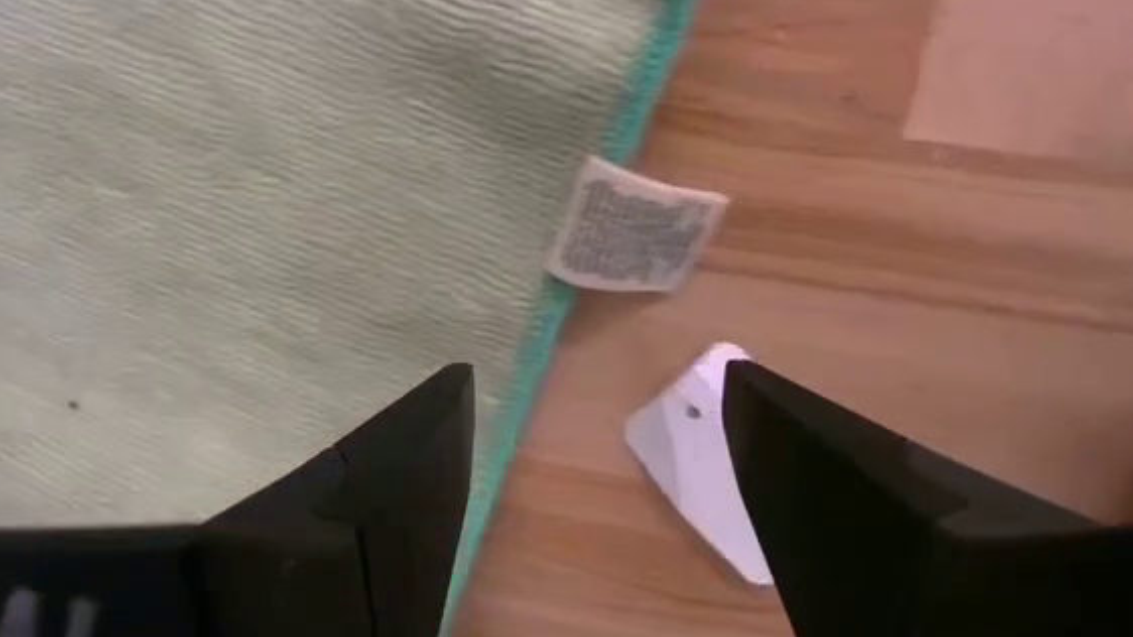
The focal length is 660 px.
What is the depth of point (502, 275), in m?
0.145
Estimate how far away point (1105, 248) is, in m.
0.125
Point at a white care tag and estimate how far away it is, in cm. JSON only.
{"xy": [642, 222], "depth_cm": 13.7}
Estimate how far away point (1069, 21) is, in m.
0.117
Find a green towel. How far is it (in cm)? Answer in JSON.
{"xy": [253, 115], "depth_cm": 14.5}
